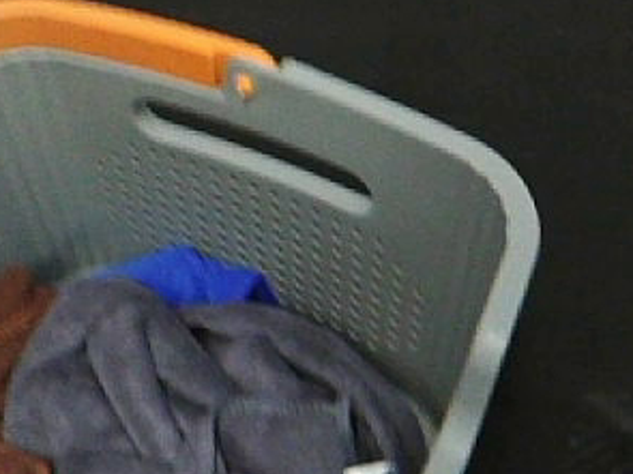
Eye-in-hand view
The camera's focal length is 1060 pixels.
[INFO] farther object (pixel [22, 391] | pixel [121, 234]): pixel [121, 234]
[INFO] camera depth of pixel [106, 464] (inches): 17
[INFO] pixel [331, 112] camera range (inches): 16
[INFO] pixel [35, 110] camera range (inches): 19
[INFO] distance between pixel [18, 73] and pixel [243, 440] (inches): 7
[INFO] pixel [243, 440] distance from lens (inches): 18
[INFO] measured depth of pixel [18, 73] (inches): 18
